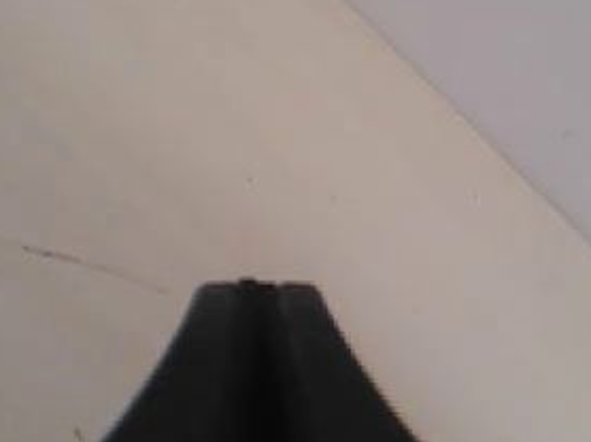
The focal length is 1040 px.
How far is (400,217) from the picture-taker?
551 millimetres

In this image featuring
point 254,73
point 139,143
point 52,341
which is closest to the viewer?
point 52,341

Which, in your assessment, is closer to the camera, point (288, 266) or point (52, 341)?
point (52, 341)

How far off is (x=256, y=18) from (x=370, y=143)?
93mm

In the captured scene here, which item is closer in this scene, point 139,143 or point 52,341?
point 52,341

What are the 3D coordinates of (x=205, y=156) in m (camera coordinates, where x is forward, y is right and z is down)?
(0.454, -0.039, -0.028)

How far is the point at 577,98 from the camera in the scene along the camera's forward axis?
0.66m

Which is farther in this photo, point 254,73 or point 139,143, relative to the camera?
point 254,73

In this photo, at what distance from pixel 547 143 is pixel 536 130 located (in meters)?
0.01

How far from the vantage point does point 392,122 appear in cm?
60.5

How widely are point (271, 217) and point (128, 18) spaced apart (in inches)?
4.37

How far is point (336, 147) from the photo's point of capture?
54.2 cm

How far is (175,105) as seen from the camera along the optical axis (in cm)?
45.6

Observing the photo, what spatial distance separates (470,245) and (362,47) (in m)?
0.14

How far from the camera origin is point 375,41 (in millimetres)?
650

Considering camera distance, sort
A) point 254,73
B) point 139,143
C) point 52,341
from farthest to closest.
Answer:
point 254,73 > point 139,143 > point 52,341

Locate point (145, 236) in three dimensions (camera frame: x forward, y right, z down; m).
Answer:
(0.399, -0.057, 0.006)

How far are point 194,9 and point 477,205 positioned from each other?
0.714 ft

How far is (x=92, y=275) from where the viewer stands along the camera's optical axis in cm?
36.9

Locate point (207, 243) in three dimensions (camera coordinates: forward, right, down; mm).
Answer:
(425, -36, 9)

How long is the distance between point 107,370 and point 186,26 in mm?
204

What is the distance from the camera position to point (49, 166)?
0.38 meters

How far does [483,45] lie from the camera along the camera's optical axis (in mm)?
654
